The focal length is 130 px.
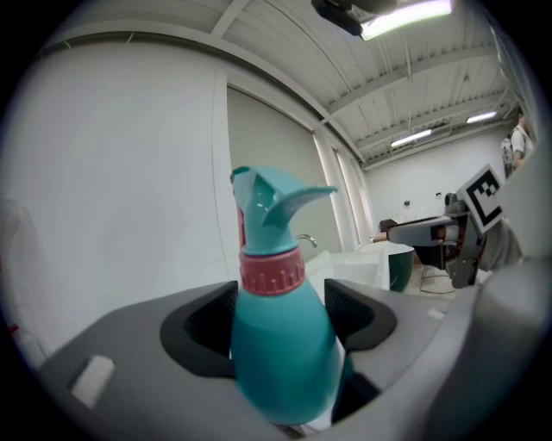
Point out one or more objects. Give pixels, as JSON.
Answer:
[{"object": "bottle", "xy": [280, 344]}]

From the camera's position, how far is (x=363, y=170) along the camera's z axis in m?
3.815

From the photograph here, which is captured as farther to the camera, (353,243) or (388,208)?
(388,208)

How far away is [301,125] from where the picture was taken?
64.04 inches

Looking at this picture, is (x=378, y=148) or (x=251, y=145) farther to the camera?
(x=378, y=148)

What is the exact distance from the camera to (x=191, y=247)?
404 mm

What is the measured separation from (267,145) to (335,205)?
3.891ft

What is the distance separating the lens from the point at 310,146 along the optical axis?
1.667 meters

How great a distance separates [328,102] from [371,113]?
1031mm

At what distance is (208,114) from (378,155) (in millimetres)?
5102

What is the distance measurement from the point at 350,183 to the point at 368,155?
2.302 metres

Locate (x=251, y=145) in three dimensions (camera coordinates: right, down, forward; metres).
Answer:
(-0.200, -0.563, 0.900)

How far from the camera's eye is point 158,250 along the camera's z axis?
32.8 cm

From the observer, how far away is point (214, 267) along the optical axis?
17.47 inches

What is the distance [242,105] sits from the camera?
3.064ft

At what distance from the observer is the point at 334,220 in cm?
163.4

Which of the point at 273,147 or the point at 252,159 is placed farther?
the point at 273,147

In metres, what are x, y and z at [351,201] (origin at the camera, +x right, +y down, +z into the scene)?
(1.458, -0.355, 2.362)
